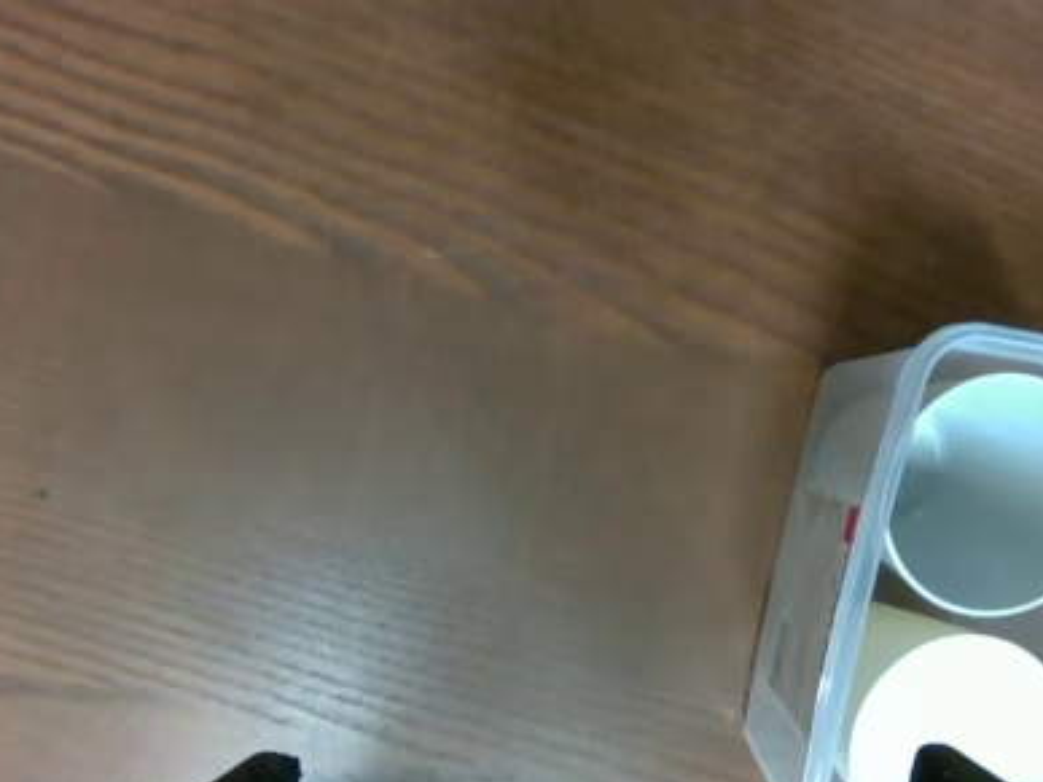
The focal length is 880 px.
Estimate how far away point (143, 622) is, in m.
0.329
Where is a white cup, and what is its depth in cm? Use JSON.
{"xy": [1004, 498], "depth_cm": 31.4}
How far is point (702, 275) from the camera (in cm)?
33.9
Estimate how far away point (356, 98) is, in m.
0.314
